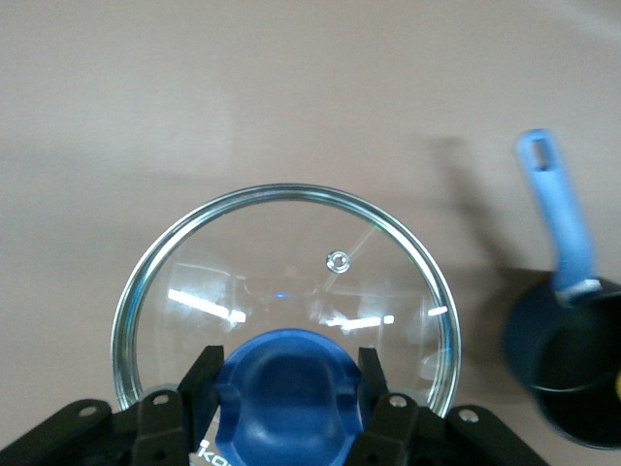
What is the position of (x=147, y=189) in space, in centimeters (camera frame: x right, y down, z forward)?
(-19.4, -5.5, 43.6)

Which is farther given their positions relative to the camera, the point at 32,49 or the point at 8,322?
the point at 8,322

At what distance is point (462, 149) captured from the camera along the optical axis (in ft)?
1.363

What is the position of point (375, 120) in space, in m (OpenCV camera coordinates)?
(0.068, -0.128, 0.414)

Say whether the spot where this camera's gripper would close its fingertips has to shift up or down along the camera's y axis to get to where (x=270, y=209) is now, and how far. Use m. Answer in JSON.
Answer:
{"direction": "up", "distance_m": 0.091}

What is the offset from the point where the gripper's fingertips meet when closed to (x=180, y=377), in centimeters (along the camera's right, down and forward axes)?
(-11.6, 7.1, 19.2)

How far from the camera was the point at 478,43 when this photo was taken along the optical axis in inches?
15.63

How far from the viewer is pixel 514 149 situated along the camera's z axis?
0.413 m

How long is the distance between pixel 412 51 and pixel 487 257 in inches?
9.62

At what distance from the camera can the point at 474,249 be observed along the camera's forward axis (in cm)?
43.3

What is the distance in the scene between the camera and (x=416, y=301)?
395 millimetres

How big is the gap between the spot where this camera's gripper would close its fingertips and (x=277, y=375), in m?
0.027

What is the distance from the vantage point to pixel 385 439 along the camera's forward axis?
90mm

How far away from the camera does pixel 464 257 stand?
17.14 inches

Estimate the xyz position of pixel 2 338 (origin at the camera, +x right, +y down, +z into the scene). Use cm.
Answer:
(-39.8, 12.9, 47.7)

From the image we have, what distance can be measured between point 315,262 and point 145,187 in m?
0.219

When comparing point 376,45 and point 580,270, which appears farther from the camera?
point 376,45

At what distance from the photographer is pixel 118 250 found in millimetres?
450

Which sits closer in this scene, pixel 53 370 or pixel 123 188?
pixel 123 188

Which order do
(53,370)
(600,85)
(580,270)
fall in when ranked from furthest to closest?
1. (53,370)
2. (600,85)
3. (580,270)

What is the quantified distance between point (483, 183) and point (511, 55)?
137 mm

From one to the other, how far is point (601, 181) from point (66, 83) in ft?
1.996

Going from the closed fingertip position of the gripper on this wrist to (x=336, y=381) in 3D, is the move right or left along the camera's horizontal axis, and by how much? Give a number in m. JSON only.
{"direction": "right", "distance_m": 0.019}

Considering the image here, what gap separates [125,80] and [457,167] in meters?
0.383

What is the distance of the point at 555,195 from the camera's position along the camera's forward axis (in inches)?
12.54

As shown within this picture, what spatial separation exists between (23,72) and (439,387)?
0.522 meters

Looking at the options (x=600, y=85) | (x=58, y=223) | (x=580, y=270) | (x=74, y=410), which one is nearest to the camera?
(x=74, y=410)
